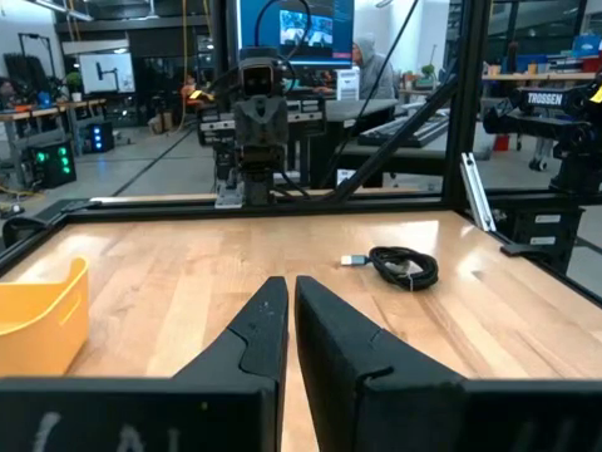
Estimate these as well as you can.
Q1. Operator check: the black coil near (401, 266) left or right of TCP?
A1. Right.

Q2. How far must the end effector move forward until its tips are level with the black coil near (401, 266)?
A2. About 36 cm, forward only.

